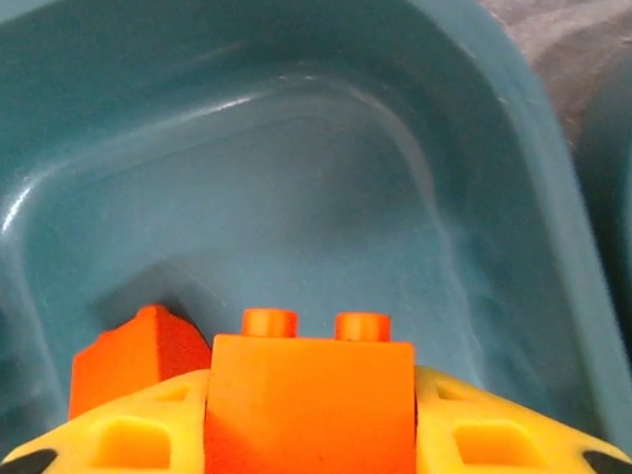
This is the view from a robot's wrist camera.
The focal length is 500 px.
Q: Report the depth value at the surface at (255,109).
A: approx. 13.2 cm
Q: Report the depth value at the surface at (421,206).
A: approx. 13.0 cm
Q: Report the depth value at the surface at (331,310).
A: approx. 14.2 cm
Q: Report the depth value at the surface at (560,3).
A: approx. 11.8 cm
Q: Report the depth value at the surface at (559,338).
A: approx. 8.2 cm
